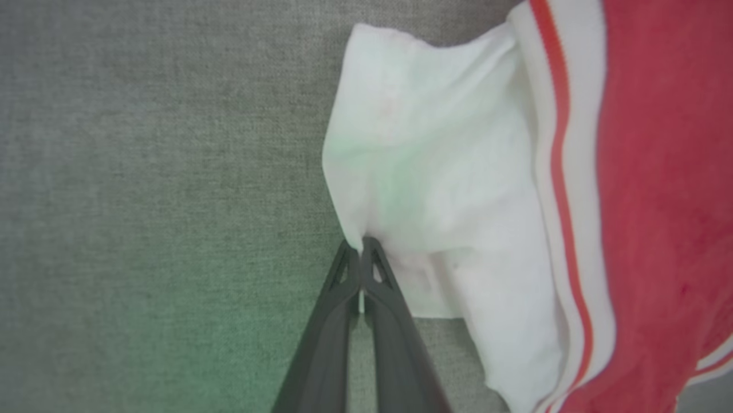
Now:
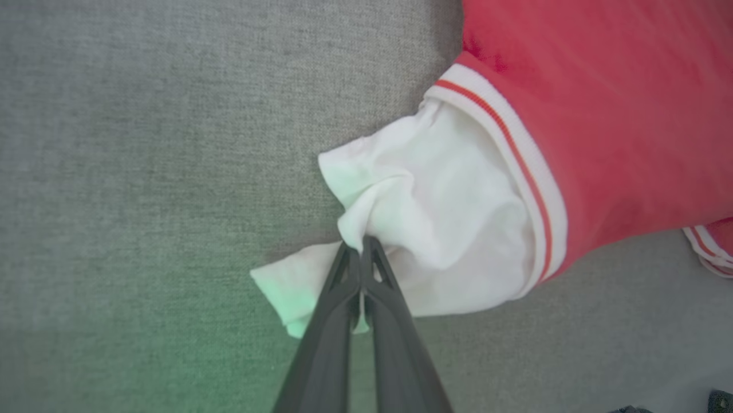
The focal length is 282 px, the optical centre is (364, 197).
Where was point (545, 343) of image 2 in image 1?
out of view
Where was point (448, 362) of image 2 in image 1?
out of view
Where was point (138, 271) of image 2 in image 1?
out of view
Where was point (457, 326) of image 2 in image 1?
out of view
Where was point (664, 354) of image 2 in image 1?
out of view
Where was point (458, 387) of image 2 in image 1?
out of view
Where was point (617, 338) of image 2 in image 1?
out of view
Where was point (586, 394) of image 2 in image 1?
out of view
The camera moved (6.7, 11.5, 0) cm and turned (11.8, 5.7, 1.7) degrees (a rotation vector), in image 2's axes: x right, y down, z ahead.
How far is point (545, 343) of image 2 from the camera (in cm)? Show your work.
In image 1: out of view, so can't triangulate
Estimated depth: about 12.3 cm
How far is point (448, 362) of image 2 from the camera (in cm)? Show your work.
In image 1: out of view, so can't triangulate
Estimated depth: about 11.1 cm
